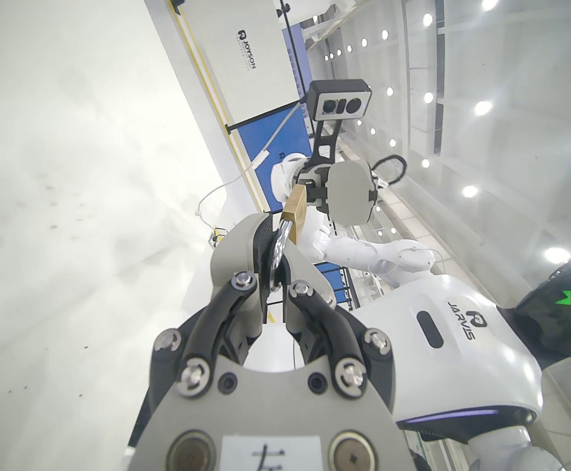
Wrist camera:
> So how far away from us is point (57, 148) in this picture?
about 22.0 cm
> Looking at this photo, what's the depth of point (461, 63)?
about 340.4 cm
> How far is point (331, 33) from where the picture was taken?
about 599.9 cm
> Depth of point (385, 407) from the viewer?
about 5.5 cm
